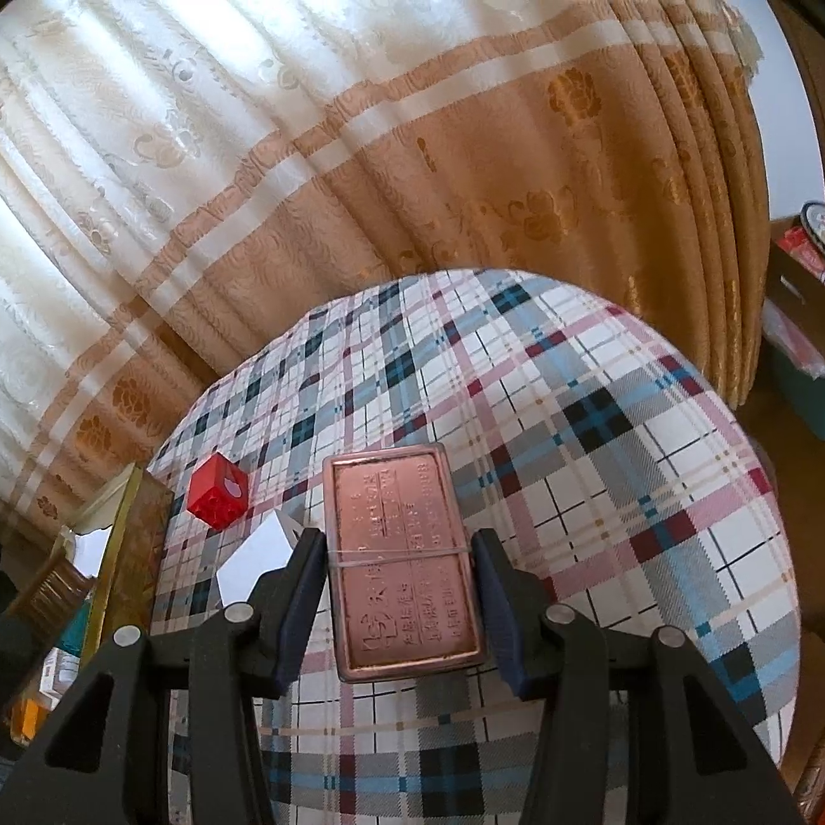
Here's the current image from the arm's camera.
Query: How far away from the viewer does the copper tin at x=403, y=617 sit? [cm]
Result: 9.8 centimeters
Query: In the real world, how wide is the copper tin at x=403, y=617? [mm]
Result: 40 millimeters
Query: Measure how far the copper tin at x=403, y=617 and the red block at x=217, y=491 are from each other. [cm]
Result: 17.8 centimeters
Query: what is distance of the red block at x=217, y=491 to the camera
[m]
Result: 0.231 meters
